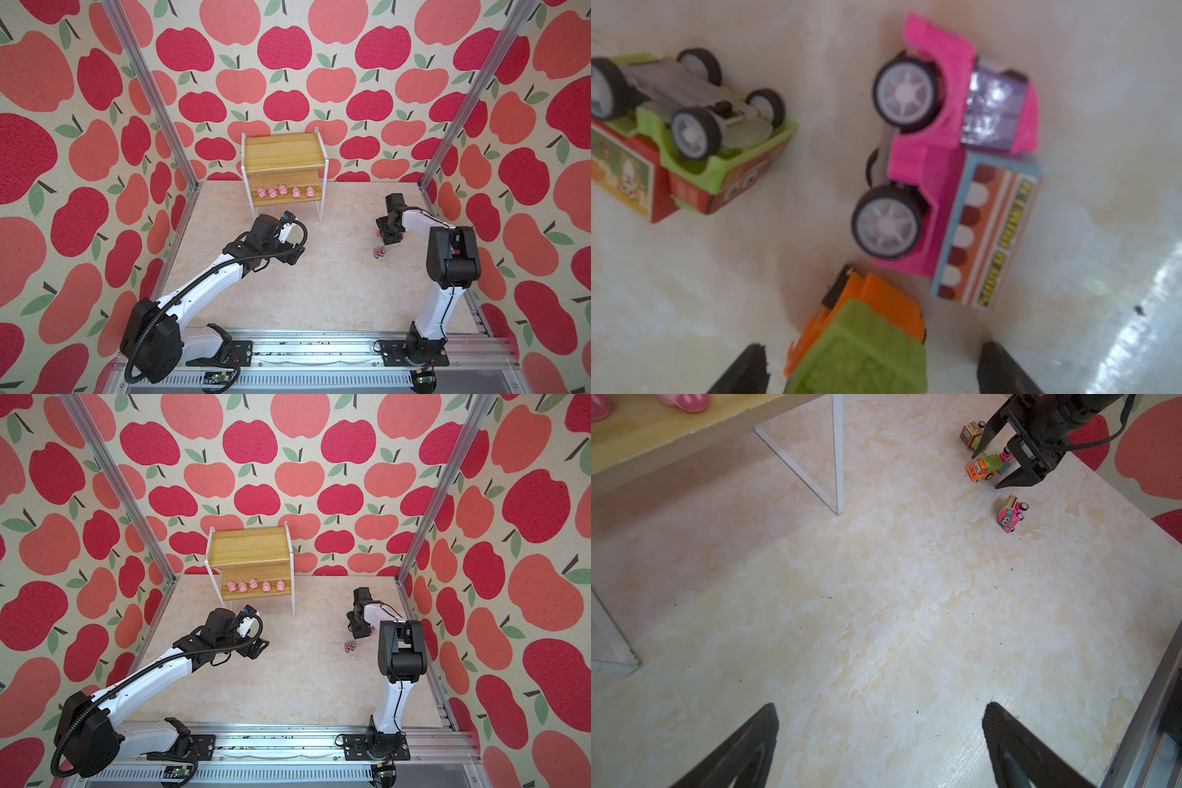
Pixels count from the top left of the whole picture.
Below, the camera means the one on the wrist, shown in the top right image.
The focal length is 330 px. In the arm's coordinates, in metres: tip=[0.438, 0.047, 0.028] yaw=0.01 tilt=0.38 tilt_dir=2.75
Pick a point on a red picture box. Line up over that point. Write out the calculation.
Red picture box: pixel (619, 163)
Where the gripper would land: (868, 360)
Offset right in the picture ≈ -0.060 m
Offset up in the picture ≈ 0.054 m
Picture right, in the arm's axes = (cos(yaw), sin(yaw)) = (cos(0.01), sin(0.01)) = (1.000, 0.010)
Picture up, in the arm's axes = (-sin(yaw), cos(yaw)) = (-0.010, 1.000)
Move = offset right · picture right + offset up · picture up = -0.060 · (1.000, 0.010) + 0.054 · (-0.010, 1.000) = (-0.061, 0.053) m
Target = tip + move = (0.438, 0.047) + (-0.061, 0.053) = (0.377, 0.100) m
Distance to move = √((-0.061)² + 0.053²) = 0.081 m
Lined up to begin with (within 0.02 m)? 0.081 ≥ 0.02, so no
